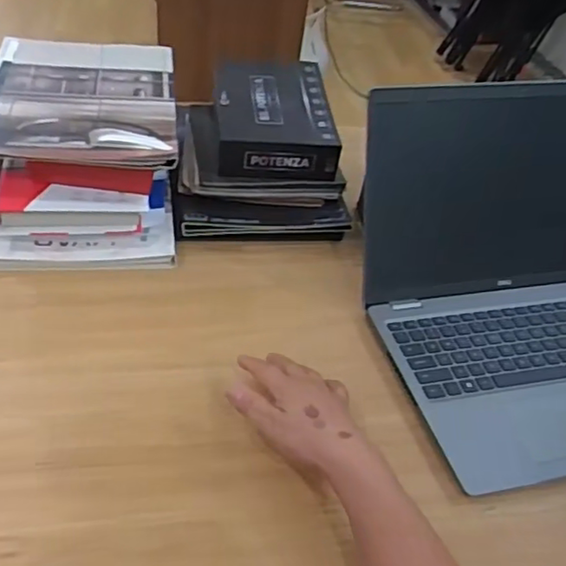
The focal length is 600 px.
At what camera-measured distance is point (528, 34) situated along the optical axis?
2570 mm

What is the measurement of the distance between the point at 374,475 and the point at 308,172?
41.8 centimetres

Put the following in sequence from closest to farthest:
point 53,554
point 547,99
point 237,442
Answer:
point 53,554, point 237,442, point 547,99

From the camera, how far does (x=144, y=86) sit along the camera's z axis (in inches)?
29.18

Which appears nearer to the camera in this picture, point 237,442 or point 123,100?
point 237,442

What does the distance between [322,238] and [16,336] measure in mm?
389

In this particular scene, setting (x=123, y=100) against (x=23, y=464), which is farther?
(x=123, y=100)

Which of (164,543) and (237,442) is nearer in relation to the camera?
(164,543)

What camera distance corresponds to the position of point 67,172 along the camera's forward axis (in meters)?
0.668

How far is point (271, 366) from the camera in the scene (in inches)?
21.47

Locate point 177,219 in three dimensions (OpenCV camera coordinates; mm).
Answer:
(-131, -75, 734)

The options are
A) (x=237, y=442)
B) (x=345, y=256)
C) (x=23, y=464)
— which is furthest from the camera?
(x=345, y=256)

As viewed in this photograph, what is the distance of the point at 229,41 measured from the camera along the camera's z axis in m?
2.528

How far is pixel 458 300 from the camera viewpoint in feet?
2.288

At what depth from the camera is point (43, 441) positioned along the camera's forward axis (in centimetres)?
49.3

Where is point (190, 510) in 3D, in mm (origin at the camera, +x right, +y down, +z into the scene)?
(-78, 191, 480)

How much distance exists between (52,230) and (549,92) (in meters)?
0.545

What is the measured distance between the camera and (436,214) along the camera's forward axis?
706 mm

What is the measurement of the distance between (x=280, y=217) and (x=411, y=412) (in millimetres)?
298

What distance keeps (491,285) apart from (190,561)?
1.499 ft

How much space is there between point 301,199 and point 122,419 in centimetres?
36.4

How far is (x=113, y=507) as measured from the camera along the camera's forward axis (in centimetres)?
46.5

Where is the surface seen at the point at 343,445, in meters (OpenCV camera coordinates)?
(0.045, 0.124, 0.451)
